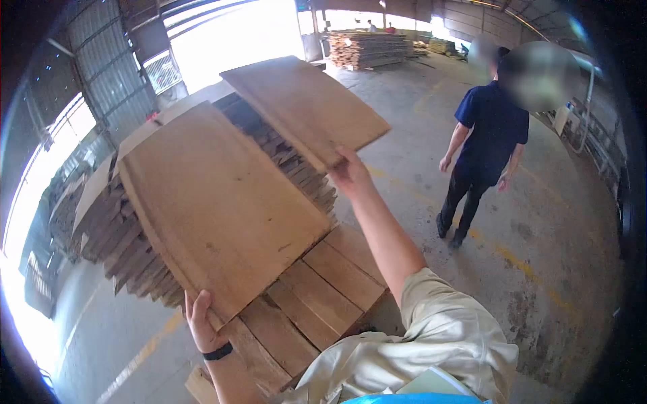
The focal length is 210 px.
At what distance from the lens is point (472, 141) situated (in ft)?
3.344

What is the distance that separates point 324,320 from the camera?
38.46 inches

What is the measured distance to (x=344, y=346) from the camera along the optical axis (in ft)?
1.405

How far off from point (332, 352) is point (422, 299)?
0.277 meters

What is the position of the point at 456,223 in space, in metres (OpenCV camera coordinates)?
(1.243, 0.097, 1.559)

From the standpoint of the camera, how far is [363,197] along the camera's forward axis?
0.446m

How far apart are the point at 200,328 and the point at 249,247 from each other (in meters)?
0.175

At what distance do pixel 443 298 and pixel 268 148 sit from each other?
68.0 centimetres

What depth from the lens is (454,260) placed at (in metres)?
1.600

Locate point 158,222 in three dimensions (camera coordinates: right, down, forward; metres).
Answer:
(-0.311, 0.019, 0.317)

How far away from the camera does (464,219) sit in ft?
4.883

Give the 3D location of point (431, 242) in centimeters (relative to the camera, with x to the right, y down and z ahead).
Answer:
(107.2, 27.8, 172.8)

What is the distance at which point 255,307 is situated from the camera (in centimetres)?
107.6

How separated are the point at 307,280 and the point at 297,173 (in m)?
0.602

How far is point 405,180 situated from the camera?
232.9 centimetres

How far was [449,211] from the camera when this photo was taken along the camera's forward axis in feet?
5.079
